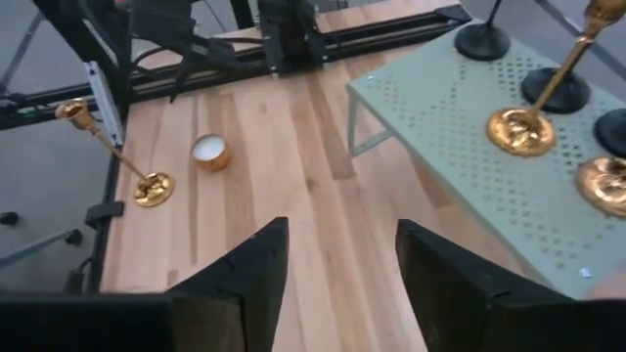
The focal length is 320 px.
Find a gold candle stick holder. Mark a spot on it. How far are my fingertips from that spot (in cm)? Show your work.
Where the fingertips would meet: pixel (344, 230), depth ≈ 10.9 cm
Gold candle stick holder: pixel (155, 185), depth ≈ 53.0 cm
Ahead = object depth - fingertip depth = 53.0 - 10.9 = 42.1 cm
Right of the fingertips ≈ -27.6 cm
Down from the fingertips ≈ -0.4 cm
Total distance = √(ahead² + right² + down²) = √(42.1² + (-27.6)² + (-0.4)²) = 50.3 cm
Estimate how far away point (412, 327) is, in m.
0.391
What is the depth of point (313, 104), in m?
0.612
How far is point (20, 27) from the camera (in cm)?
252.8
